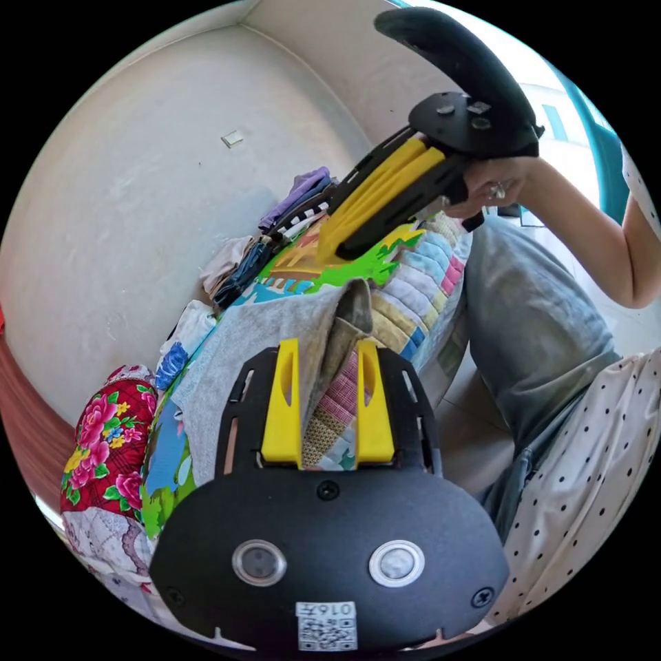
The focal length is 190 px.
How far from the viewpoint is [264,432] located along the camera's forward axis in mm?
67

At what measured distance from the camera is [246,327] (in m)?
0.366

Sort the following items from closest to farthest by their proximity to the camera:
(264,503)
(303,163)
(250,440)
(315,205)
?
(264,503)
(250,440)
(315,205)
(303,163)

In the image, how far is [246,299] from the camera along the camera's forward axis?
0.578 metres

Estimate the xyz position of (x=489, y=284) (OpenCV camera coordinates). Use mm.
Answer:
(287, -97, 277)

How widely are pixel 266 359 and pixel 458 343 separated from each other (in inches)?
18.67

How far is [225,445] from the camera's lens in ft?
0.198

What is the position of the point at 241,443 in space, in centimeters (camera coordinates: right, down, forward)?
(-3.4, 4.0, 6.2)

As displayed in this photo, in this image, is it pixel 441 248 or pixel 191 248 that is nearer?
pixel 441 248

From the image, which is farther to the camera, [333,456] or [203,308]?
[203,308]

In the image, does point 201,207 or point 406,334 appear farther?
point 201,207

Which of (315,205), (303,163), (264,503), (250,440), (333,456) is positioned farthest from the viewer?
(303,163)

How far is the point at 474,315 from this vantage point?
325mm

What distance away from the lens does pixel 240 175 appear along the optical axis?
2.570 ft

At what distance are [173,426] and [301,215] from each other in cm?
83.3

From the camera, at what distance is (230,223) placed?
0.860 meters

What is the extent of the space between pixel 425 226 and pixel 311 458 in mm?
357

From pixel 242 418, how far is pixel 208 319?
697 mm

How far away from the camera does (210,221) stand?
31.34 inches

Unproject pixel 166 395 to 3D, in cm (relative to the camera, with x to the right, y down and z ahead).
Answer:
(-63.9, 22.6, 56.4)

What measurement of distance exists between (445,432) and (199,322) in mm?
968

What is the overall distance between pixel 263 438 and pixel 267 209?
1.223 metres

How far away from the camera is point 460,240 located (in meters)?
0.266
